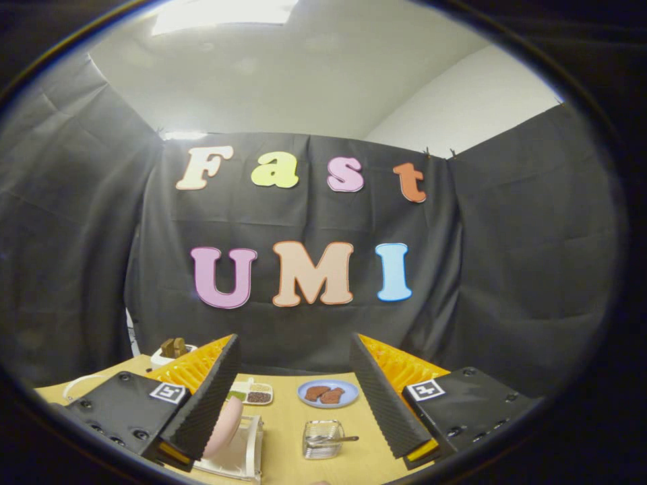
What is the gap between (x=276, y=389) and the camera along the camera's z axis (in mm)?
599

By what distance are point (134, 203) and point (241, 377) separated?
1106 millimetres

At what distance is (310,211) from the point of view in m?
1.036

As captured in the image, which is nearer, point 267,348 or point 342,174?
point 267,348

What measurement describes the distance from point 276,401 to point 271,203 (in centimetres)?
94.2

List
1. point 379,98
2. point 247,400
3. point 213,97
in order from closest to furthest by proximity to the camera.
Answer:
point 247,400 → point 213,97 → point 379,98

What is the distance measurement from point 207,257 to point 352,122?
104.29 inches

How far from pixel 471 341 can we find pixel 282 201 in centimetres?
125.3

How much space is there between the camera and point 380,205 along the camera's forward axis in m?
1.106

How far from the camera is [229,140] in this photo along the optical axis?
108.3cm

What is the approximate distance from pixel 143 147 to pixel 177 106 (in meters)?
1.596

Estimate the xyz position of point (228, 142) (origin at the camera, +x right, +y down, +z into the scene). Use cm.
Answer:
(-52.9, -67.9, 107.7)

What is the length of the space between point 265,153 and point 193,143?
49.1 cm

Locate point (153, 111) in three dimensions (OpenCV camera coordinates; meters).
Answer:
(-1.973, -1.904, 1.571)

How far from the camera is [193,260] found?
87.8 cm

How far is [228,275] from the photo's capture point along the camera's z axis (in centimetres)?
89.2

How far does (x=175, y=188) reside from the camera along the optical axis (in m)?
0.942

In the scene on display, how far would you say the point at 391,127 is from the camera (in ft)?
7.298

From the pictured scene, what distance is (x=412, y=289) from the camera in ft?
3.284

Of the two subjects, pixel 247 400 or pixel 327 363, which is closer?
pixel 247 400

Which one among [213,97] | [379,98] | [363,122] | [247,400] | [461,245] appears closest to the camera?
[247,400]

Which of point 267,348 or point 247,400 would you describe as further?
point 267,348

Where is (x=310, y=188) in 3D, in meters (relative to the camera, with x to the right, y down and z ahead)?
(-0.061, -0.310, 1.069)
